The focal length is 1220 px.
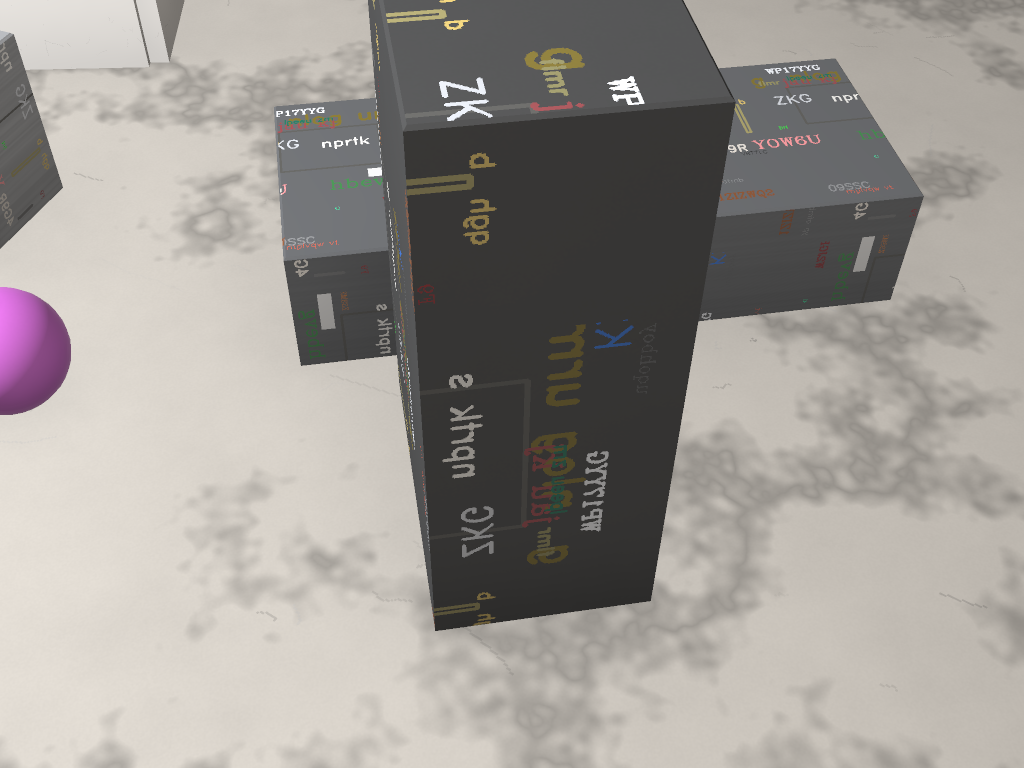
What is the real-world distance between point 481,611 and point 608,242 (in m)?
0.13

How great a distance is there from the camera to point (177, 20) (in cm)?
54.7

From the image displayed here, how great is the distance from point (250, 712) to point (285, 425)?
0.327 feet

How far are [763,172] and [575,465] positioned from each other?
6.17 inches

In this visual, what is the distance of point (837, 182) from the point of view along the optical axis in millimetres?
397

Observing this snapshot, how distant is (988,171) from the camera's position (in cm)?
48.1

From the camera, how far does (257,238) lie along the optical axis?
0.45 metres

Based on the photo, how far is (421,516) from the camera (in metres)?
0.34

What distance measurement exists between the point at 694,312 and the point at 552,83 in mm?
62

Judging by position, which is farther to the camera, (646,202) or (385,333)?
(385,333)

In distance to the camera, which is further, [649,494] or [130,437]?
[130,437]

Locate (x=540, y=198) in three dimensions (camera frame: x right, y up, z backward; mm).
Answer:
(5, 35, -230)

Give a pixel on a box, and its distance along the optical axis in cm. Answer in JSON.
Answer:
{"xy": [545, 284], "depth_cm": 24.7}

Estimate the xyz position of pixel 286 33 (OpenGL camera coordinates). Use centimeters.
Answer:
(-10.1, 15.7, -54.5)

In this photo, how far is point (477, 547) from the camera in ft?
1.01

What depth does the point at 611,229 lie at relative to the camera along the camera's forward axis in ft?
0.78

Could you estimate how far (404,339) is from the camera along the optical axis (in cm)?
31.3
